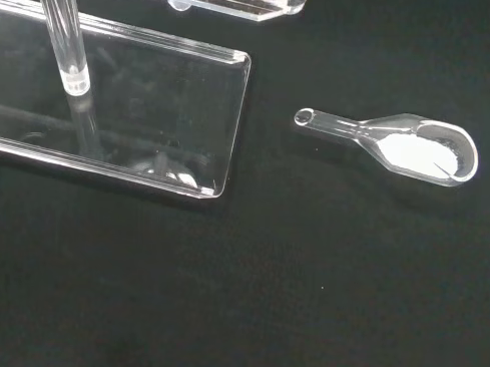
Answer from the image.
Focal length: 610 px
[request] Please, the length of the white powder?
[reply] 4.7 centimetres
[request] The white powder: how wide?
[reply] 1.9 centimetres
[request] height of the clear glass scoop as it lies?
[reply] 2.1 centimetres
